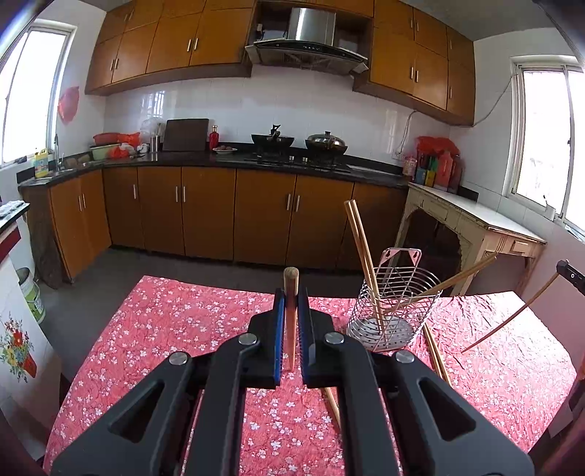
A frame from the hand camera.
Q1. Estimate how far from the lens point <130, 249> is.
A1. 155.4 centimeters.

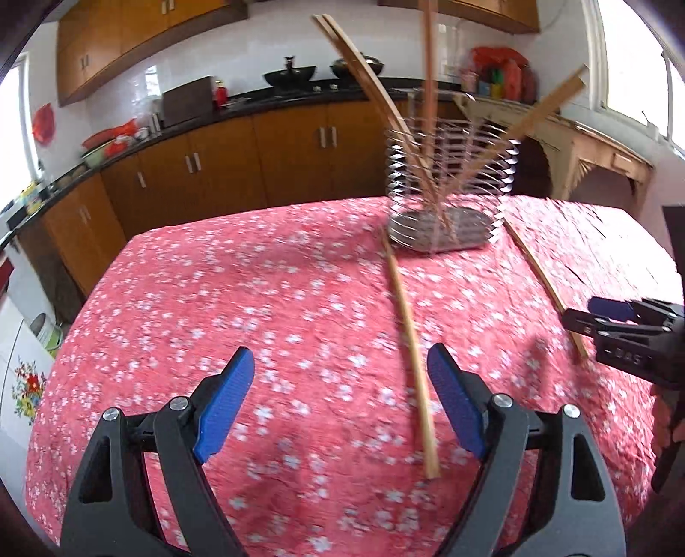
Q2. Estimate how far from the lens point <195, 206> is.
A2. 137.3 centimeters.

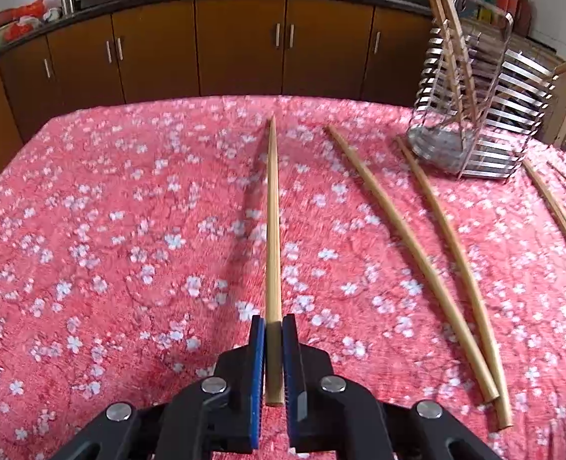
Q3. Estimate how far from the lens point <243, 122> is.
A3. 29.3 centimeters.

